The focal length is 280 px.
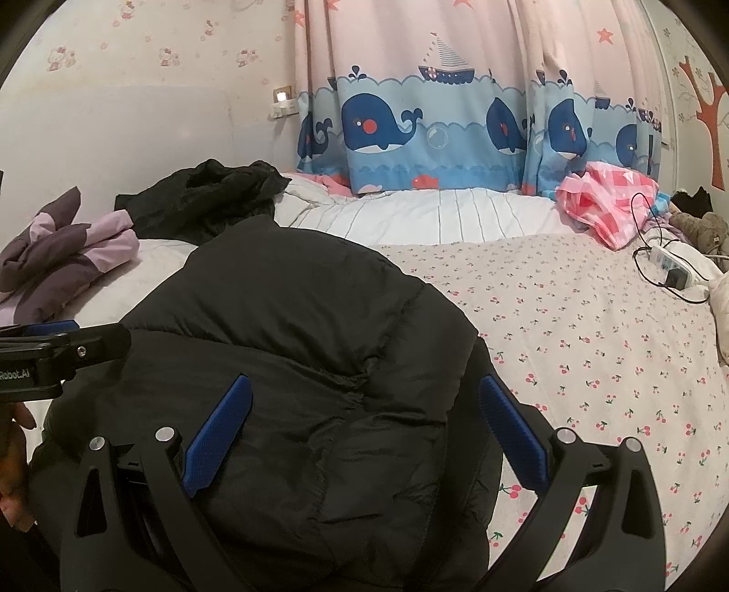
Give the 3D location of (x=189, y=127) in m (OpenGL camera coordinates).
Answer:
(-0.726, 0.707, -0.852)

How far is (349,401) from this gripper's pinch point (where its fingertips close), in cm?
2.4

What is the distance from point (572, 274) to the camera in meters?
0.411

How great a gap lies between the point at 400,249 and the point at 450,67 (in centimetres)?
76.0

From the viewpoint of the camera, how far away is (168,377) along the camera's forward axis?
0.389 ft

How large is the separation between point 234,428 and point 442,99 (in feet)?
3.517

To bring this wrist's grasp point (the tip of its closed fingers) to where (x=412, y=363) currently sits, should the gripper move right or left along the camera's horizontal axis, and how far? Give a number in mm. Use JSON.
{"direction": "right", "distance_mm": 26}

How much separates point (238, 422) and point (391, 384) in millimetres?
80

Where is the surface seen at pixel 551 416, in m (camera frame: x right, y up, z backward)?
(0.176, -0.112, -0.201)

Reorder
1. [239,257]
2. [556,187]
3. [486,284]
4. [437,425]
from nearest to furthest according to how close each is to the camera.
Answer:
[437,425] < [239,257] < [486,284] < [556,187]

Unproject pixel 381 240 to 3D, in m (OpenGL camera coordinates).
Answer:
(0.046, 0.135, -0.667)

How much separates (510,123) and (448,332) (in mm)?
1099

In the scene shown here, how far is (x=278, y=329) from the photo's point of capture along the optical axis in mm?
149

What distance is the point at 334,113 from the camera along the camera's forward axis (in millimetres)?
879

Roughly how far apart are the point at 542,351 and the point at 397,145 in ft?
2.849

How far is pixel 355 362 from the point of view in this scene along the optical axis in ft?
0.482

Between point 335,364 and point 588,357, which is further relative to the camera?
point 588,357

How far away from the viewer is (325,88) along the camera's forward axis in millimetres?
834

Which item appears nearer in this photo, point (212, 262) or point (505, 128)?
point (212, 262)

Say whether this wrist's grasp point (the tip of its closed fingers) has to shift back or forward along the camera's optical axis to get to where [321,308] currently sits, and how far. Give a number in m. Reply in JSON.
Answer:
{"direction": "forward", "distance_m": 0.029}

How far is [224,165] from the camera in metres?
1.109

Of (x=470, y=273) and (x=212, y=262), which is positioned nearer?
(x=212, y=262)

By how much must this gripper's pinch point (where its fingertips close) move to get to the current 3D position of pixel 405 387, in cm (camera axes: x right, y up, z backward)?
(2.1, -1.1, -1.2)

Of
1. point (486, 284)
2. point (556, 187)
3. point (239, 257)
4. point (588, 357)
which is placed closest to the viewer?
point (239, 257)

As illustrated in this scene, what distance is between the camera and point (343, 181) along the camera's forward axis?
1.027 metres

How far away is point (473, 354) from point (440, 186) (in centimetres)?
89.0

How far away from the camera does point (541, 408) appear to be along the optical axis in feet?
0.700
